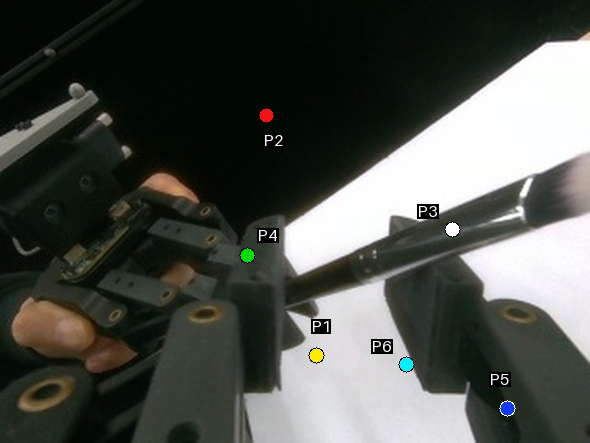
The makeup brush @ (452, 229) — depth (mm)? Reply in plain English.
Somewhere near 64 millimeters.
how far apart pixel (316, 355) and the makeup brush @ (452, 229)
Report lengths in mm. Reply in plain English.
roughly 258 millimeters
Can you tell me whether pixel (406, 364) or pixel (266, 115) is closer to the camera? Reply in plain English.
I'd say pixel (406, 364).
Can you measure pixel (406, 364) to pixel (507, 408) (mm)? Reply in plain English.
I get 210 millimeters.
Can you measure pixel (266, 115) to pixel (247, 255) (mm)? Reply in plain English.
Estimated: 1024 millimeters.
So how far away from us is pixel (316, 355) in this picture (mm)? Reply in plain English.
Somewhere near 302 millimeters.
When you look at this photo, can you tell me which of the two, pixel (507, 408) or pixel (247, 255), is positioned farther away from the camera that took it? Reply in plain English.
Pixel (247, 255) is the farther one.
